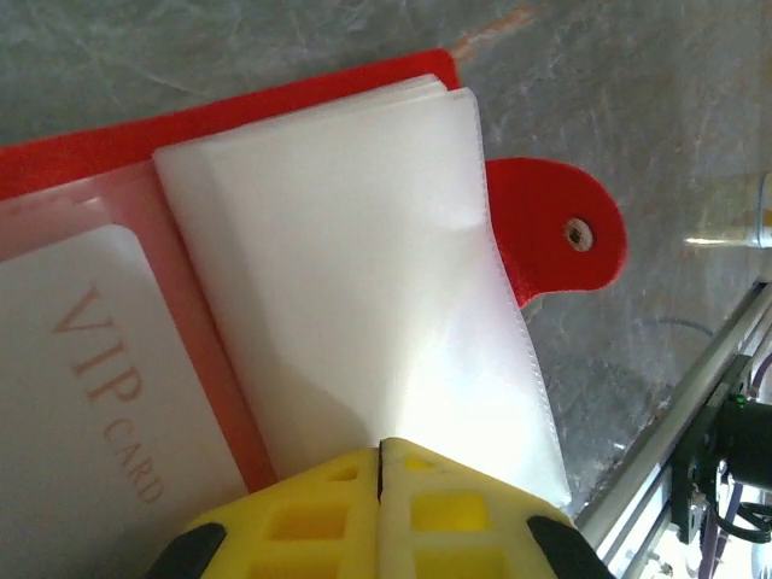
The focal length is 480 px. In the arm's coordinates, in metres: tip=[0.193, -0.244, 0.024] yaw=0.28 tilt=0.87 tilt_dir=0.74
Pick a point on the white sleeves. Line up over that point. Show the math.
White sleeves: at (362, 278)
Going straight down, the gripper lands at: (336, 444)
Offset right in the image ≈ -0.005 m, after correcting for the viewing angle (in raw pixels, the point is right of the landing spot)
Offset up in the image ≈ 0.037 m
Image right, in the arm's axes = (cos(yaw), sin(yaw)) = (cos(0.28), sin(0.28)) = (0.961, 0.276)
Image up, in the arm's axes = (-sin(yaw), cos(yaw)) = (-0.276, 0.961)
Move = offset right · image right + offset up · image up = -0.005 · (0.961, 0.276) + 0.037 · (-0.276, 0.961) = (-0.015, 0.034) m
Target = tip + move = (0.193, -0.244) + (-0.015, 0.034) = (0.178, -0.210) m
Distance to move = √((-0.015)² + 0.034²) = 0.037 m
Already lined up (within 0.02 m)? 0.037 ≥ 0.02, so no
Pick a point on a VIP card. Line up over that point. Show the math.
VIP card: at (97, 398)
Going straight down, the gripper lands at: (336, 444)
Offset right in the image ≈ -0.046 m
Offset up in the image ≈ 0.024 m
Image right, in the arm's axes = (cos(yaw), sin(yaw)) = (cos(0.28), sin(0.28)) = (0.961, 0.276)
Image up, in the arm's axes = (-sin(yaw), cos(yaw)) = (-0.276, 0.961)
Move = offset right · image right + offset up · image up = -0.046 · (0.961, 0.276) + 0.024 · (-0.276, 0.961) = (-0.051, 0.010) m
Target = tip + move = (0.193, -0.244) + (-0.051, 0.010) = (0.142, -0.234) m
Distance to move = √((-0.051)² + 0.010²) = 0.052 m
Already lined up (within 0.02 m)? 0.052 ≥ 0.02, so no
